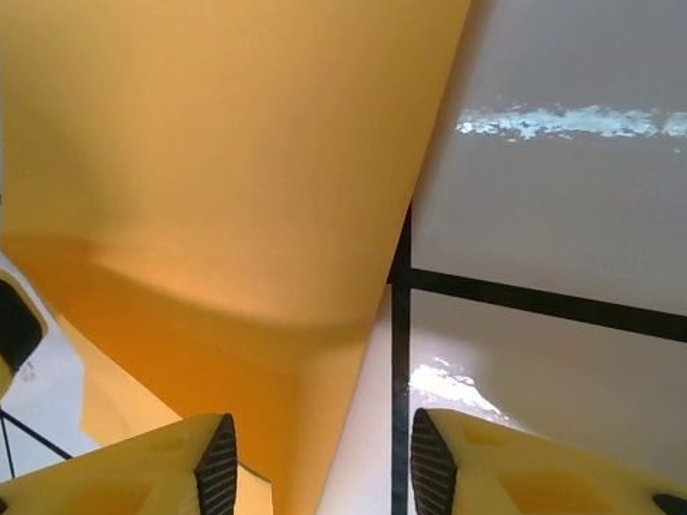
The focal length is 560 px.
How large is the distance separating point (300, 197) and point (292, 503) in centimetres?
7.9

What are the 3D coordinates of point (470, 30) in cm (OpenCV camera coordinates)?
(2.0, -3.6, 8.7)

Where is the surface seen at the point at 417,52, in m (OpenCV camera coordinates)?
(0.012, -0.034, 0.092)

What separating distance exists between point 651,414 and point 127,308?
129 mm

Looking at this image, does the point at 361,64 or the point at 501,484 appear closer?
the point at 501,484

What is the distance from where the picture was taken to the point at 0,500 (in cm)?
6.3

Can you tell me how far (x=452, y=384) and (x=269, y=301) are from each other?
0.144 feet

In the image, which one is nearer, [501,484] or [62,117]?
[501,484]

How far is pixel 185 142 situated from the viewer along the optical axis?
12.8 centimetres

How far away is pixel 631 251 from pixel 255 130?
0.07 m

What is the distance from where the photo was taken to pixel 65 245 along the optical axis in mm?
166

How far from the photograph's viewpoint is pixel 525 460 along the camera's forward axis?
0.241 ft

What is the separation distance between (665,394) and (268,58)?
0.09 metres

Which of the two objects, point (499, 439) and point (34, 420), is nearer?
point (499, 439)

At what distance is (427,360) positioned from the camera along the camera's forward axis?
0.11m

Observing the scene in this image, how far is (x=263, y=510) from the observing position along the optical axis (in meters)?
0.15

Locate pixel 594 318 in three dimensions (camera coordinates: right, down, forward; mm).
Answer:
(39, 9, 88)

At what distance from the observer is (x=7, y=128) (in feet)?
0.57

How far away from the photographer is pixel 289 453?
0.446 feet

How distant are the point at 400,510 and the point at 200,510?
0.06 m

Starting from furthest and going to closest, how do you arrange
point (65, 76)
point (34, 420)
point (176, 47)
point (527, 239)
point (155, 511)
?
point (34, 420) > point (65, 76) > point (176, 47) > point (527, 239) > point (155, 511)

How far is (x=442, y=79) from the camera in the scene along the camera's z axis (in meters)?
0.09

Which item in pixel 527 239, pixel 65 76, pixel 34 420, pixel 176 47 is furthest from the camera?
pixel 34 420
